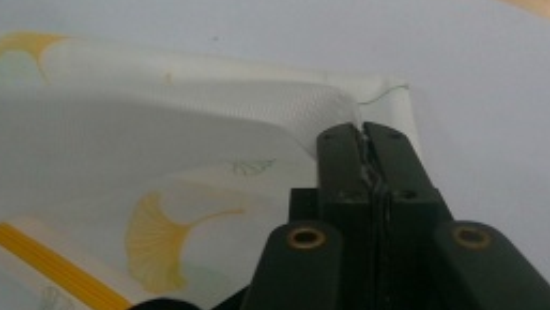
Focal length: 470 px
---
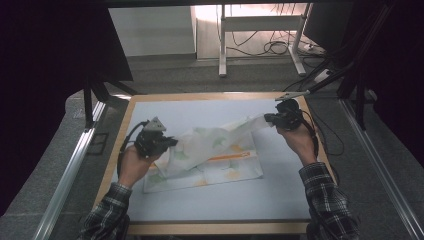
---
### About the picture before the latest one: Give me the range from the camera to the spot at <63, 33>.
Looks like 12.9 inches.

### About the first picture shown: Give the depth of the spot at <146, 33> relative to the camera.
12.7 inches from the camera.

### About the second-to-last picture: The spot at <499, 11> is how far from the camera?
It's roughly 11.8 inches from the lens.

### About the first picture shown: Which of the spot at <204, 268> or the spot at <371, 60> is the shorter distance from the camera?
It looks like the spot at <204, 268> is nearer.

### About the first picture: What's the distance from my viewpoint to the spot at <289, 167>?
Depth: 10.1 inches.

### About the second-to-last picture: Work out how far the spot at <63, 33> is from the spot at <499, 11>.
Around 11.8 inches, point to point.

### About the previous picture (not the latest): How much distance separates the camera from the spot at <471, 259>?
2.5 inches, roughly.

